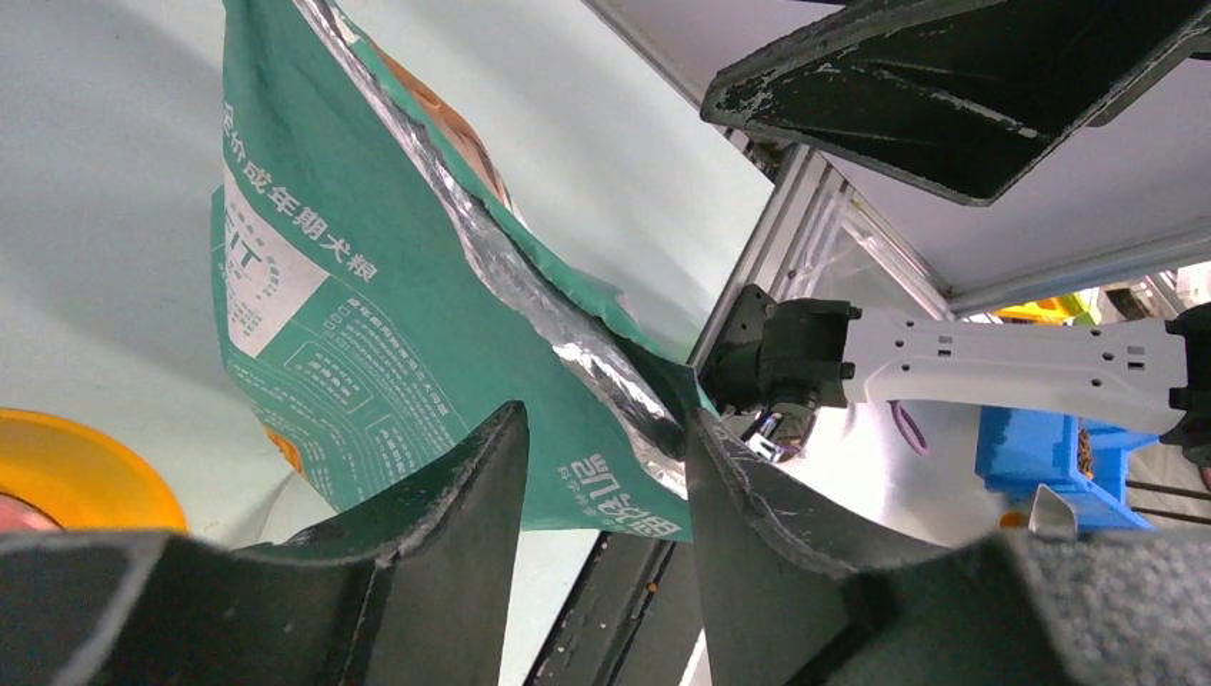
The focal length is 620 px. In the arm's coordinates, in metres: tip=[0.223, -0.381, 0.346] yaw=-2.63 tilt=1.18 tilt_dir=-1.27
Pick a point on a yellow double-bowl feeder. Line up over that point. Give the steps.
Yellow double-bowl feeder: at (73, 475)
Spot straight below the gripper: (599, 417)
Error right in the picture ≈ -0.174 m
Error up in the picture ≈ -0.007 m
Picture right, in the arm's axes = (cos(yaw), sin(yaw)) = (cos(-2.63), sin(-2.63)) = (-0.872, -0.490)
Picture up, in the arm's axes = (-sin(yaw), cos(yaw)) = (0.490, -0.872)
Move = error right × picture right + error up × picture up = -0.174 × (-0.872, -0.490) + (-0.007) × (0.490, -0.872) = (0.148, 0.091) m
Goal = tip + move = (0.223, -0.381) + (0.148, 0.091) = (0.371, -0.290) m
Length of the move = √(0.148² + 0.091²) = 0.174 m
Already lined up (within 0.02 m)? 0.174 ≥ 0.02, so no
